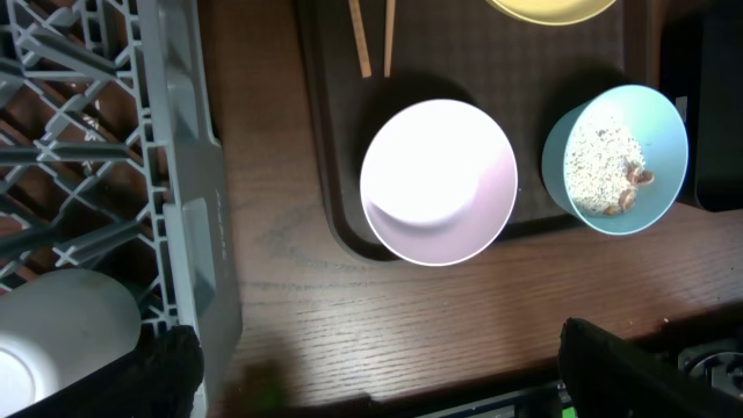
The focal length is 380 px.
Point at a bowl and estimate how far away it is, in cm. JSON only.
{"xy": [439, 179], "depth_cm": 31.3}
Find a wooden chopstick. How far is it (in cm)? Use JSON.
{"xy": [388, 35], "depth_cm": 29.4}
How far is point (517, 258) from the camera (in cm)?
34.7
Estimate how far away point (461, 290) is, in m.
0.34
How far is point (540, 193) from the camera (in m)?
0.34
